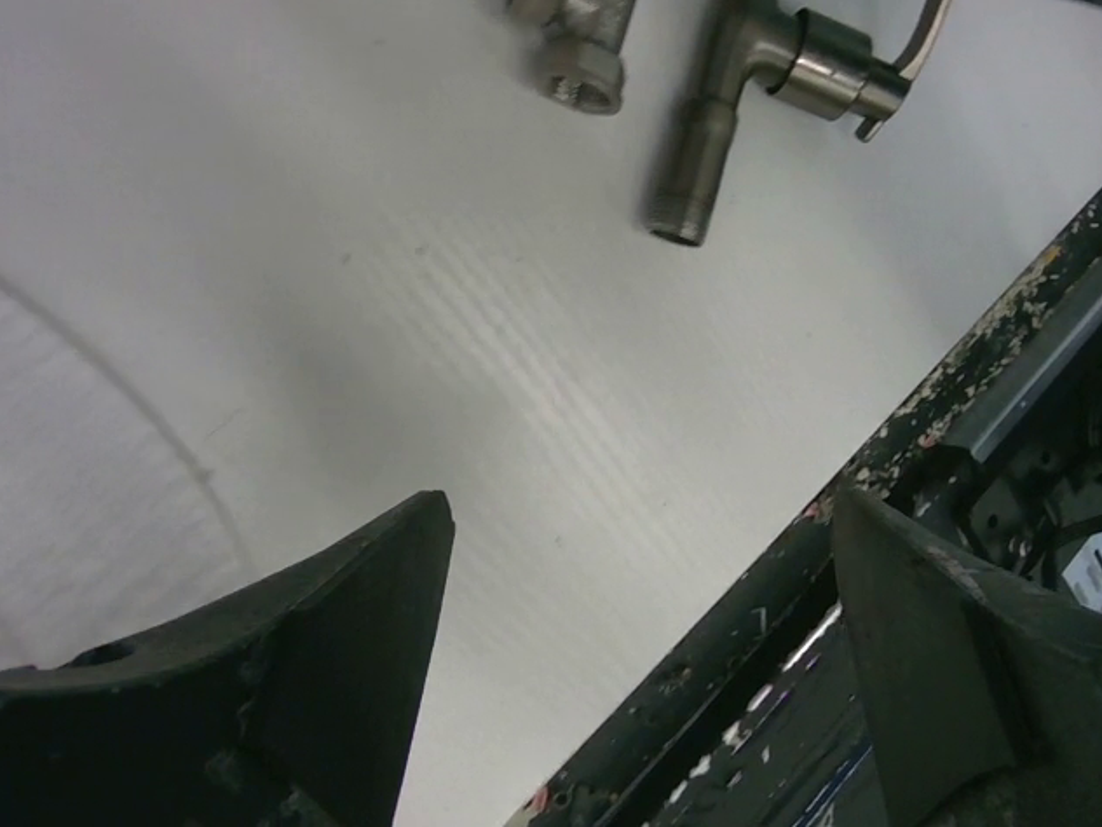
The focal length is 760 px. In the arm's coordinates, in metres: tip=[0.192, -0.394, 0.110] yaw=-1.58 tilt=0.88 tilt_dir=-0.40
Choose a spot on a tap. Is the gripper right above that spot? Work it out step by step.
Tap: pixel (804, 54)
Where the gripper would land: (513, 443)
Offset right in the image ≈ 0.088 m
Offset up in the image ≈ 0.122 m
Image right, in the arm's axes = (cos(yaw), sin(yaw)) = (cos(-1.58), sin(-1.58)) = (-0.009, -1.000)
Image up, in the arm's axes = (-sin(yaw), cos(yaw)) = (1.000, -0.009)
Move = offset right × image right + offset up × image up = 0.088 × (-0.009, -1.000) + 0.122 × (1.000, -0.009) = (0.121, -0.089) m
New position = tip + move = (0.192, -0.394) + (0.121, -0.089) = (0.313, -0.483) m
Distance to move = √(0.121² + (-0.089)²) = 0.150 m
Lined up (within 0.02 m)? 0.150 ≥ 0.02, so no
